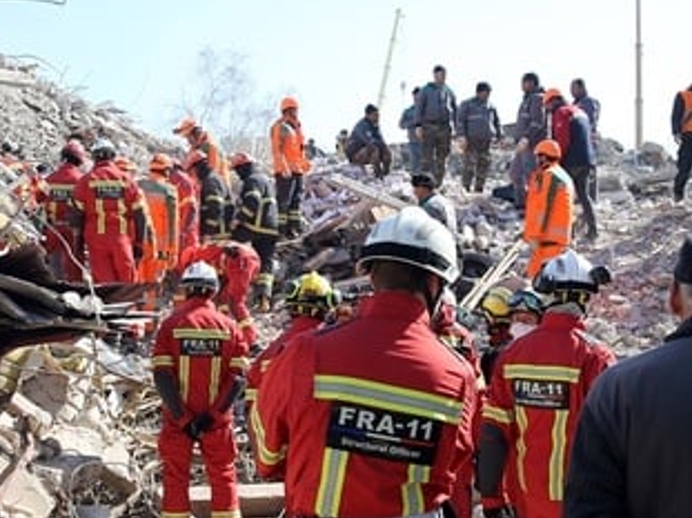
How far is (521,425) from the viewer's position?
5277mm

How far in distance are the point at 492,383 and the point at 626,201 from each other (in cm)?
1330

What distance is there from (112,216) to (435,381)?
24.8ft

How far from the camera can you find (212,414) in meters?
6.92

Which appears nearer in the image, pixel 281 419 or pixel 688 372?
pixel 688 372

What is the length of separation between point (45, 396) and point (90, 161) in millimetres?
6328

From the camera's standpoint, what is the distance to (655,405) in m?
2.54

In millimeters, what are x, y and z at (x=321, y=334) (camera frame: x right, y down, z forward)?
(-78, 237, 3563)

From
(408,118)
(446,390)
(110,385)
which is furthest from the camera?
(408,118)

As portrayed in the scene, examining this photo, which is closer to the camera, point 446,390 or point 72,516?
point 446,390

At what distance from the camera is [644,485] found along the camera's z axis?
2.56 meters

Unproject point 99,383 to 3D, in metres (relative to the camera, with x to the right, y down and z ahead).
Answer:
(-1.91, 0.96, 8.71)

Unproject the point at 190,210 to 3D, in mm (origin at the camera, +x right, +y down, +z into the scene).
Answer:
(-1689, -528, 12323)

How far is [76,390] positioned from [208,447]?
1.82m

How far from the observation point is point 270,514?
25.9 ft

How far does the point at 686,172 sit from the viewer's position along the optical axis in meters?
16.0

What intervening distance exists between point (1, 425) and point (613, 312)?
24.4 ft

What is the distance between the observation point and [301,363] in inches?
140

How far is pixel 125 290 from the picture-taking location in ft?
24.8

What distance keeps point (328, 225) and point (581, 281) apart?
9.84 metres

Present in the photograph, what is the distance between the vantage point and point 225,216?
530 inches

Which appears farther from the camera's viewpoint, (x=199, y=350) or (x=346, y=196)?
(x=346, y=196)

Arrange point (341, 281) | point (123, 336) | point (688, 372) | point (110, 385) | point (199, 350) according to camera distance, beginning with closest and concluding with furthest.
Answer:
point (688, 372), point (199, 350), point (110, 385), point (123, 336), point (341, 281)
